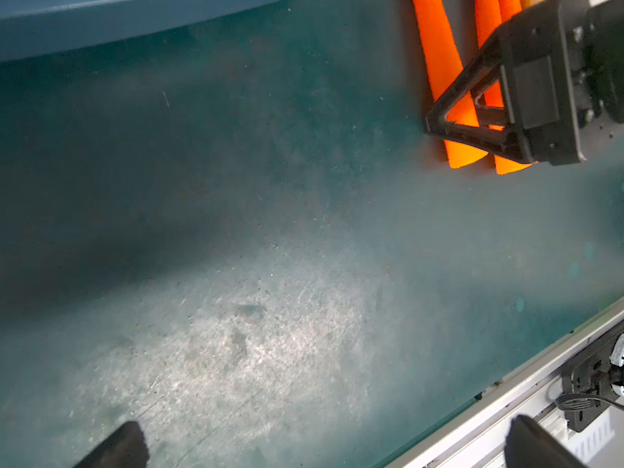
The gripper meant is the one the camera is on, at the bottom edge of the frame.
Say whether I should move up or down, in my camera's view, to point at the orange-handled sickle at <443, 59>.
up

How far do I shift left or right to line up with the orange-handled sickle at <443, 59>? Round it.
right 3 inches

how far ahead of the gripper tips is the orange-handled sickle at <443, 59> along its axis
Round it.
8 inches

